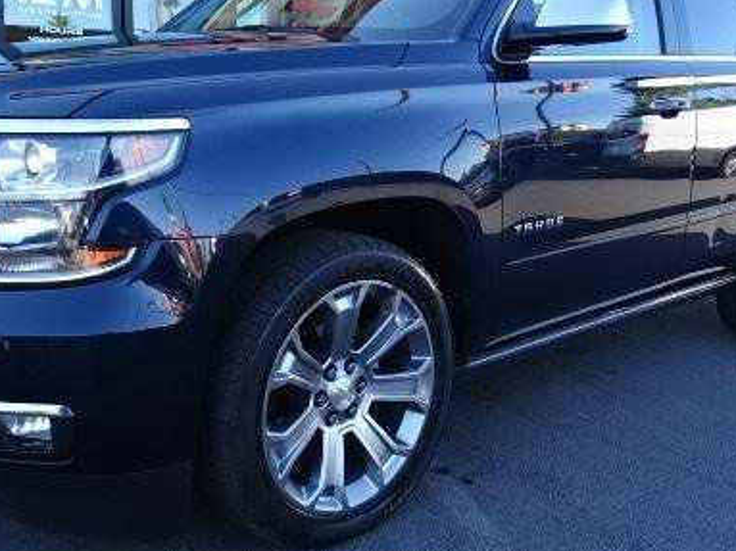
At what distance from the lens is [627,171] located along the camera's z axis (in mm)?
3256

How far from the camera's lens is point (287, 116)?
2232mm

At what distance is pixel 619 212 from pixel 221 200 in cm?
173

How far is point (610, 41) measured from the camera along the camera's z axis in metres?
3.01

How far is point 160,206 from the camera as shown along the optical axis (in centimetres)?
200

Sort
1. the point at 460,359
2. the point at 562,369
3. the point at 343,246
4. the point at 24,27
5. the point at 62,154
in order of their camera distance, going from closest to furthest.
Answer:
the point at 62,154, the point at 343,246, the point at 460,359, the point at 562,369, the point at 24,27

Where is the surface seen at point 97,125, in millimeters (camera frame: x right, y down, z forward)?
(-607, -335, 1959)

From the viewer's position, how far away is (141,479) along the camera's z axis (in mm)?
2111

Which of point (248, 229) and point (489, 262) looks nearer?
point (248, 229)

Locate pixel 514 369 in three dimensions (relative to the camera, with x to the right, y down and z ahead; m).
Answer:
(0.67, 0.43, 4.17)

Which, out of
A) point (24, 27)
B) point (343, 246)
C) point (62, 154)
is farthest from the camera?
point (24, 27)

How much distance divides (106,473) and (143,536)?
24 centimetres

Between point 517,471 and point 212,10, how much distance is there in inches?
86.8

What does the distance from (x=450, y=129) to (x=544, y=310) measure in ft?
2.80

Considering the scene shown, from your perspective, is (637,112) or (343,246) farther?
(637,112)

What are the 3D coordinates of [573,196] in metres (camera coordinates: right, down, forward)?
(0.69, -0.27, 3.04)

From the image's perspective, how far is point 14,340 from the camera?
1.91 m

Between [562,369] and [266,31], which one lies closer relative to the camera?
[266,31]

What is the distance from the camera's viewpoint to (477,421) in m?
3.56

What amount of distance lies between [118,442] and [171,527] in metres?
0.32

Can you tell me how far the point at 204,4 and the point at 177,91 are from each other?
188 centimetres

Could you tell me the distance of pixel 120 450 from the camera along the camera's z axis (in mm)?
2052

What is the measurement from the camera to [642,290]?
12.0ft
